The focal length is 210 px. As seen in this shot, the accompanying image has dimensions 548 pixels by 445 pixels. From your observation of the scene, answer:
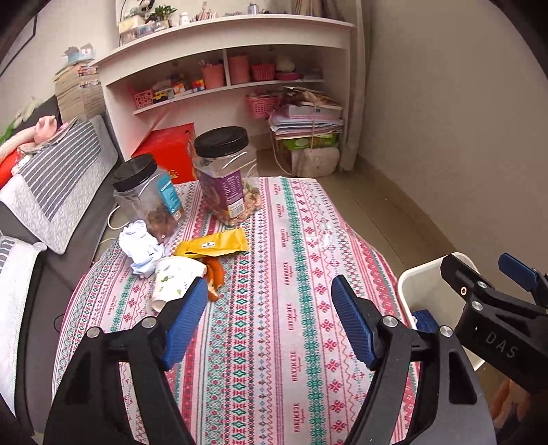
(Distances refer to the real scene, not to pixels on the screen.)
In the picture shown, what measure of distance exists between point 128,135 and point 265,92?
749 millimetres

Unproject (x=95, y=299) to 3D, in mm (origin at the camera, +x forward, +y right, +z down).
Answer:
(287, -342, 143)

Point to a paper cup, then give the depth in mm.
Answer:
(175, 279), 269 mm

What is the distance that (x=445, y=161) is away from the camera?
19.48 inches

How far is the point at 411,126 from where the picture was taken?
598mm

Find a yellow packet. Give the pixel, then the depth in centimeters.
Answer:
[212, 243], 36.3 centimeters

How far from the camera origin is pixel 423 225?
0.66 metres

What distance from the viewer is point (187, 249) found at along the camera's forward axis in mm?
346

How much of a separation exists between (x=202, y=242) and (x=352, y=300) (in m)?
0.32

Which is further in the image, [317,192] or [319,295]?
[317,192]

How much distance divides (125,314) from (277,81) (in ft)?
3.49

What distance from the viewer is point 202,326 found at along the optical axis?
265mm

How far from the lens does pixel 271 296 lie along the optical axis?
296 millimetres

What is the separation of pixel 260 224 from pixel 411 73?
0.78 meters

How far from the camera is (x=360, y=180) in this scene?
3.134 feet

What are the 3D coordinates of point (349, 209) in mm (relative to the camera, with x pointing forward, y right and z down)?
(817, 324, -70)

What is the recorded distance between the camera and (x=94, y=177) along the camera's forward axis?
0.68 metres

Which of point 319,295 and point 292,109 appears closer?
point 319,295

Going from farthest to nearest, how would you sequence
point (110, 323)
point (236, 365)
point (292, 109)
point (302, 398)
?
point (292, 109), point (110, 323), point (236, 365), point (302, 398)

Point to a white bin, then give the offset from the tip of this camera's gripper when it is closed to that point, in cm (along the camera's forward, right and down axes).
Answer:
(425, 284), offset (21.2, 32.7, 8.7)

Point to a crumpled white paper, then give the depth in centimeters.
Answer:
(140,248), 31.5 centimeters
